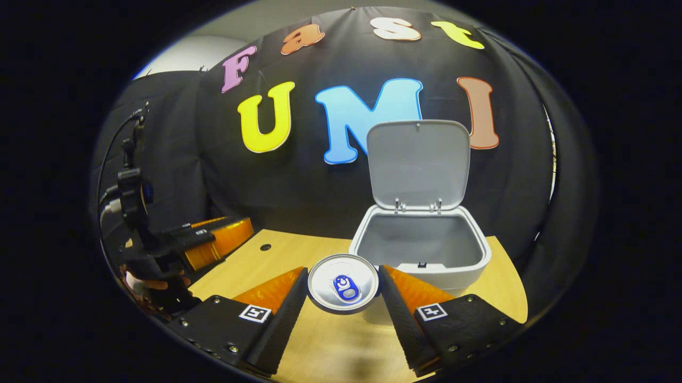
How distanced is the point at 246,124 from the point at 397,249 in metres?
0.737

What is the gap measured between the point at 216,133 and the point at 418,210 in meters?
0.900

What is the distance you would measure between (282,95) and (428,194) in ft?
1.952

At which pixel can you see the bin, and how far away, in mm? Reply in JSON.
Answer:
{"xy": [420, 249], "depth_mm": 370}

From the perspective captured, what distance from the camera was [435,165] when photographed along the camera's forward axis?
0.865 feet

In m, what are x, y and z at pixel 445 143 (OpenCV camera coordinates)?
(0.172, -0.101, 0.236)

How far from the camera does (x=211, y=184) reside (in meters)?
0.744

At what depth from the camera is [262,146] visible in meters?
0.578

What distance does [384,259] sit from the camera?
16.61 inches

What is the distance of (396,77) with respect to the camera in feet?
1.249

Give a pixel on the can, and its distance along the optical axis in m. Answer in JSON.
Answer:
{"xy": [343, 289], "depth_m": 0.114}

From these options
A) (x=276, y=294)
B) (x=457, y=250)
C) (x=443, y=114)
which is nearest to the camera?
(x=276, y=294)

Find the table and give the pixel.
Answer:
(319, 344)

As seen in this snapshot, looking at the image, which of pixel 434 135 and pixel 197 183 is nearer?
pixel 434 135

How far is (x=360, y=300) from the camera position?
10.8cm

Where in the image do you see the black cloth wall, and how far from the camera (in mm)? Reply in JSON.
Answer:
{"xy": [298, 180], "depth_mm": 613}

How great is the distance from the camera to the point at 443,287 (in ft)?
0.521

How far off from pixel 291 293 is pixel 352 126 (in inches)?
19.71

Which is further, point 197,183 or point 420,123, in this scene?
point 197,183

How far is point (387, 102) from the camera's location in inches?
16.52

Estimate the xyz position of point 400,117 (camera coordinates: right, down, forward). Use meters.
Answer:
(0.167, -0.259, 0.426)
